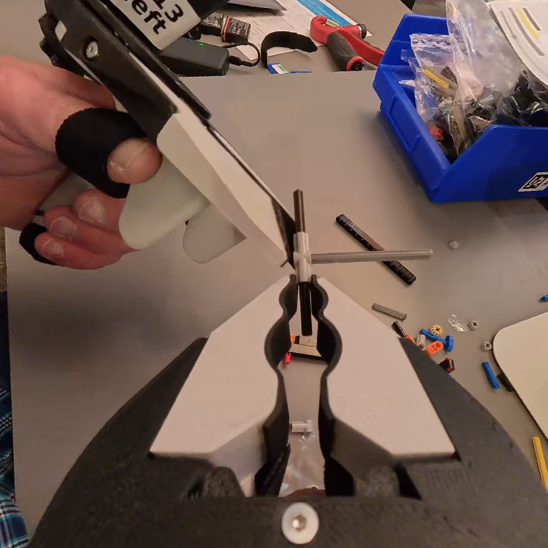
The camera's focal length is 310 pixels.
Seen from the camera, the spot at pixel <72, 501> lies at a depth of 5.5 cm.
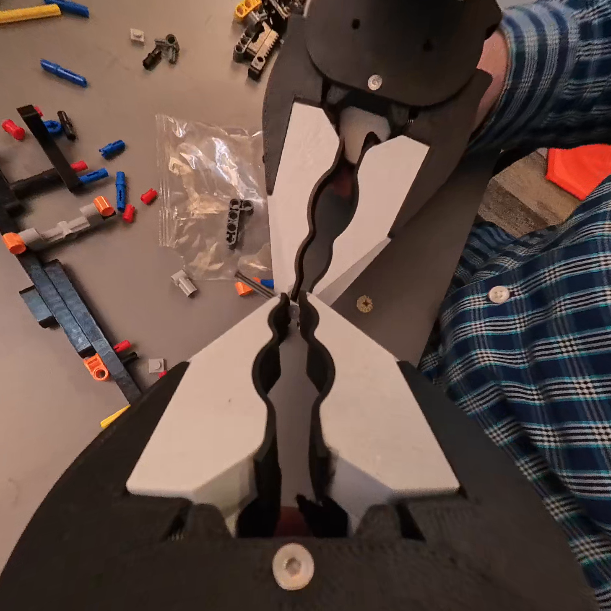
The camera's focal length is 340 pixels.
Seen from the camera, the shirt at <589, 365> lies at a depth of 16.4 cm.
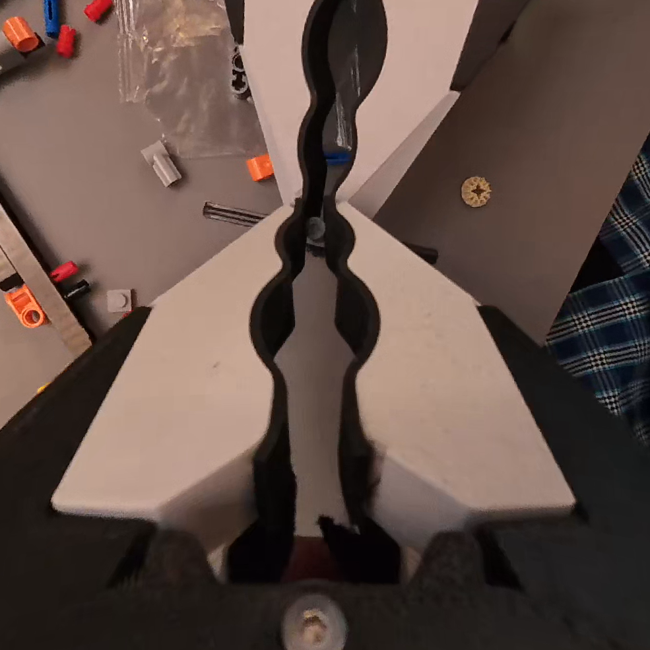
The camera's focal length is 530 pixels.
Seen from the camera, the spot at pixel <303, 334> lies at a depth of 21.0 cm.
